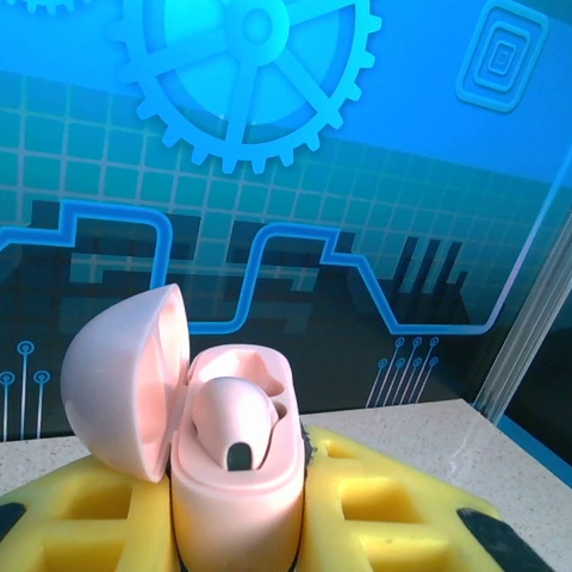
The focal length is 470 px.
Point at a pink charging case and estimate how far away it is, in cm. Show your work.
Pixel: (221, 416)
Opposite edges: (107, 310), (298, 536)
Span in the image = sqrt((298 - 107)**2 + (536 - 310)**2) = 296 px
Real span ~ 4.5 cm
Distance = focal length * real span / span in the image = 470 * 4.5 / 296 = 7.1 cm
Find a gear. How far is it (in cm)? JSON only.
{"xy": [262, 50], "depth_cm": 46.7}
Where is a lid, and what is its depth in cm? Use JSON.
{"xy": [125, 364], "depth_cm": 6.2}
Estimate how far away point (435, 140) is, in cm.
58.8
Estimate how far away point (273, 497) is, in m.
0.061
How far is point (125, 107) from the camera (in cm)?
44.4
